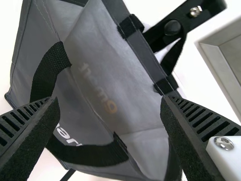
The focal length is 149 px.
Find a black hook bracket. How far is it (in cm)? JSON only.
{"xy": [172, 30], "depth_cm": 21.9}
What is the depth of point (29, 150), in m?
0.074
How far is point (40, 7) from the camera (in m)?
0.170
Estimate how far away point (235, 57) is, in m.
0.329
